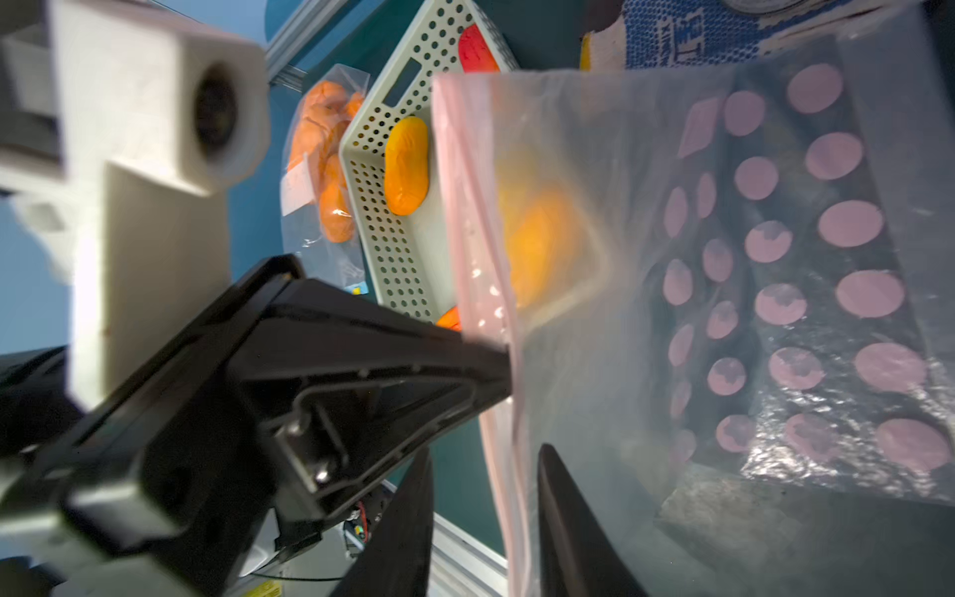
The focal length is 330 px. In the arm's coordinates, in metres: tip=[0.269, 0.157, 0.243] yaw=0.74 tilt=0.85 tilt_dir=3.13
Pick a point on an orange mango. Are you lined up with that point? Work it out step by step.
Orange mango: at (407, 164)
Where the gripper would land if lowered vertically: (662, 366)
Offset right in the picture ≈ -0.285 m
Offset up in the picture ≈ 0.217 m
Picture right, in the arm's axes = (cos(yaw), sin(yaw)) = (cos(0.74), sin(0.74)) = (0.738, 0.674)
Picture up, in the arm's axes = (-sin(yaw), cos(yaw)) = (-0.674, 0.738)
Move = offset right × picture right + offset up × picture up = -0.285 × (0.738, 0.674) + 0.217 × (-0.674, 0.738) = (-0.357, -0.032) m
Target = tip + move = (0.269, 0.157) + (-0.357, -0.032) = (-0.088, 0.125) m
Distance to move = √((-0.357)² + (-0.032)²) = 0.358 m
Lined up (within 0.02 m)? 0.358 ≥ 0.02, so no
